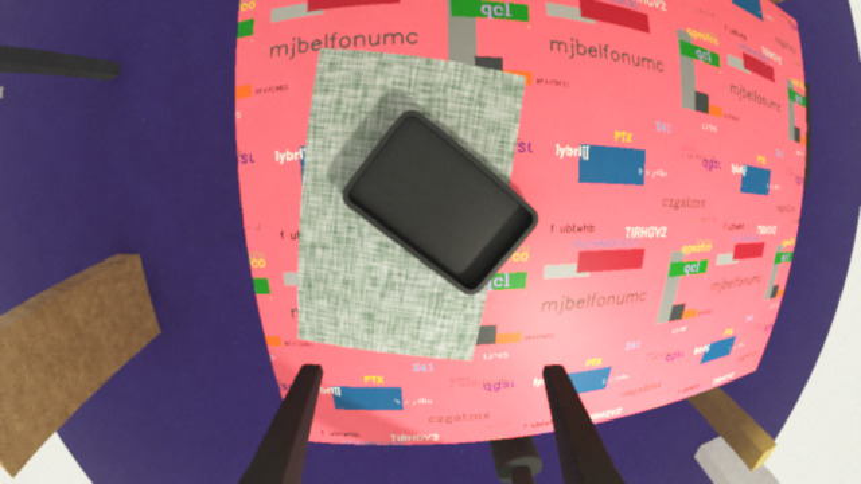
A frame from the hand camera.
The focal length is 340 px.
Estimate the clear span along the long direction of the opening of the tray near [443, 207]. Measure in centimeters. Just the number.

19.2

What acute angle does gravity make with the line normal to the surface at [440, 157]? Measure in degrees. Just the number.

0

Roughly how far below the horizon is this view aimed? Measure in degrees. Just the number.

74

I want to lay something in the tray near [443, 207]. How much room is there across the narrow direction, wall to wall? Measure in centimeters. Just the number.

12.1

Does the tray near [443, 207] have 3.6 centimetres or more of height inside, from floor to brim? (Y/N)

N

